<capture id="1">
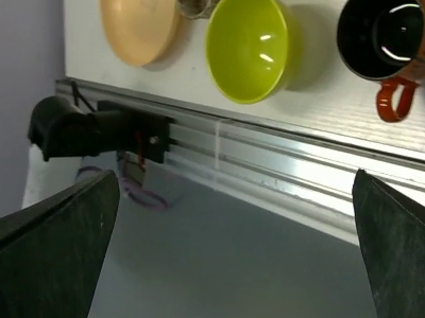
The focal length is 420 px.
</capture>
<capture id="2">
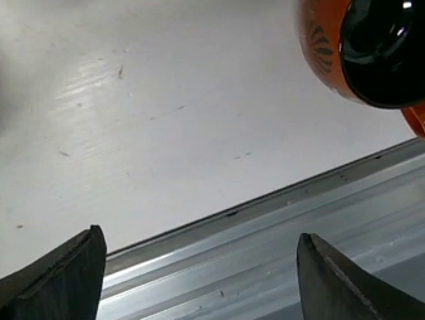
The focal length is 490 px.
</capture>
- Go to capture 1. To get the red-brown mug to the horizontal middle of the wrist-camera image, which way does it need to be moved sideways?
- left
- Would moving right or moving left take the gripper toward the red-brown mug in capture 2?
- right
